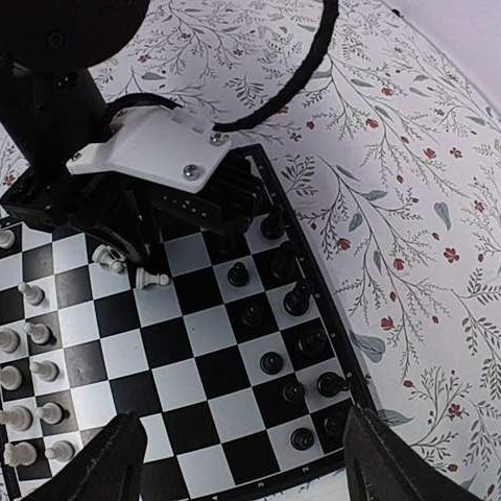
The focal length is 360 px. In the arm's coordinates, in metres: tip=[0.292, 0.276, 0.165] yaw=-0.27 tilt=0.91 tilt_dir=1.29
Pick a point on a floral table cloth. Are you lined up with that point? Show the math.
Floral table cloth: pixel (434, 221)
Going straight down, the gripper lands at: (237, 422)
Offset right in the picture: about 0.193 m
Offset up in the picture: about 0.164 m
Picture right, in the arm's axes = (cos(yaw), sin(yaw)) = (cos(-0.27), sin(-0.27)) = (0.964, -0.267)
Picture up, in the arm's axes = (-sin(yaw), cos(yaw)) = (0.267, 0.964)
Move = offset right * picture right + offset up * picture up = 0.193 * (0.964, -0.267) + 0.164 * (0.267, 0.964) = (0.230, 0.107) m
New position = tip + move = (0.292, 0.276) + (0.230, 0.107) = (0.522, 0.383) m
Distance to move = sqrt(0.230^2 + 0.107^2) = 0.254 m
Lined up (within 0.02 m)? 0.254 >= 0.02, so no
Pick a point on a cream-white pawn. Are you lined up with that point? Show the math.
Cream-white pawn: pixel (19, 418)
Going straight down, the gripper lands at: (237, 422)
Offset right in the picture: about -0.158 m
Offset up in the picture: about -0.011 m
Picture right, in the arm's axes = (cos(yaw), sin(yaw)) = (cos(-0.27), sin(-0.27)) = (0.964, -0.267)
Picture up, in the arm's axes = (-sin(yaw), cos(yaw)) = (0.267, 0.964)
Move = offset right * picture right + offset up * picture up = -0.158 * (0.964, -0.267) + (-0.011) * (0.267, 0.964) = (-0.155, 0.032) m
New position = tip + move = (0.292, 0.276) + (-0.155, 0.032) = (0.137, 0.308) m
Distance to move = sqrt((-0.155)^2 + 0.032^2) = 0.158 m
Lined up (within 0.02 m)? 0.158 >= 0.02, so no
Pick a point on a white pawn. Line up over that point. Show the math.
White pawn: pixel (9, 378)
Going straight down, the gripper lands at: (237, 422)
Offset right in the picture: about -0.170 m
Offset up in the picture: about 0.018 m
Picture right, in the arm's axes = (cos(yaw), sin(yaw)) = (cos(-0.27), sin(-0.27)) = (0.964, -0.267)
Picture up, in the arm's axes = (-sin(yaw), cos(yaw)) = (0.267, 0.964)
Move = offset right * picture right + offset up * picture up = -0.170 * (0.964, -0.267) + 0.018 * (0.267, 0.964) = (-0.159, 0.063) m
New position = tip + move = (0.292, 0.276) + (-0.159, 0.063) = (0.133, 0.339) m
Distance to move = sqrt((-0.159)^2 + 0.063^2) = 0.171 m
Lined up to begin with (within 0.02 m)? 0.171 >= 0.02, so no
